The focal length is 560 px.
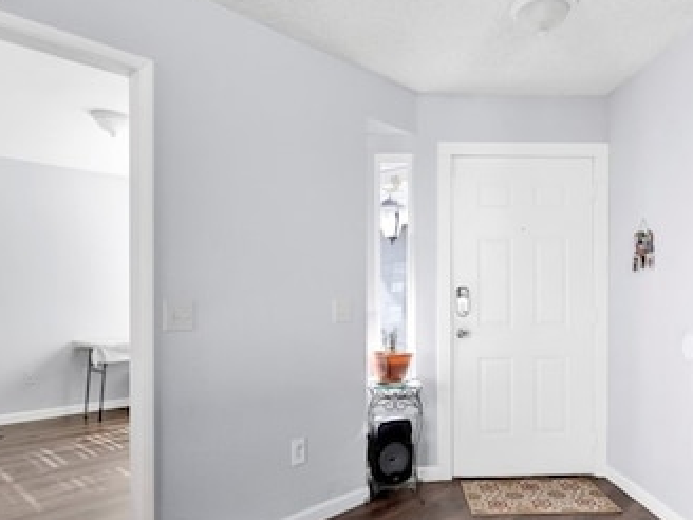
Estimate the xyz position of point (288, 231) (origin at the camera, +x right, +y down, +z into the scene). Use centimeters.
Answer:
(-26, -12, 269)

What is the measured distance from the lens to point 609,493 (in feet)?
9.46

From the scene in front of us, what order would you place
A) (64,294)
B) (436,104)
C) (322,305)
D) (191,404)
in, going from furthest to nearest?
(64,294) → (436,104) → (322,305) → (191,404)

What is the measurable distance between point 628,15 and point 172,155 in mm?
1995

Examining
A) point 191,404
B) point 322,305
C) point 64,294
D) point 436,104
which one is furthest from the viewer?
point 64,294

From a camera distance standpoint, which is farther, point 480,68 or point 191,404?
point 480,68

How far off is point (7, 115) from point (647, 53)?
13.8 ft

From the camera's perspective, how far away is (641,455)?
279 centimetres

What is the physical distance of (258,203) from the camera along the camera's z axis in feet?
8.48

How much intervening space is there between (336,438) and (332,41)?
1955 millimetres

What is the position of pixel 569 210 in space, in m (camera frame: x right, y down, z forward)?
(1.35, -0.29, 3.28)

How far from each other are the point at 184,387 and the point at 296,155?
3.90 feet

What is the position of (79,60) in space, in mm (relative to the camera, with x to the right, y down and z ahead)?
(-941, -703, 2161)

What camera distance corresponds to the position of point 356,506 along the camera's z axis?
2.85 m

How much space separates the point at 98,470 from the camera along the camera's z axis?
365 cm

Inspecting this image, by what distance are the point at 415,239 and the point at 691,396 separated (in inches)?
65.4

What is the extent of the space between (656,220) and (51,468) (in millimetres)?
3922

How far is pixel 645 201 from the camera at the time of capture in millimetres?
2845

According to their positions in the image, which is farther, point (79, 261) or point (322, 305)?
point (79, 261)

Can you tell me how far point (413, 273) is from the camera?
3328mm

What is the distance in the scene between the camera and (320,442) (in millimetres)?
2757

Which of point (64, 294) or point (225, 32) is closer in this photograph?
point (225, 32)

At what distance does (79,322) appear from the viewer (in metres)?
5.74
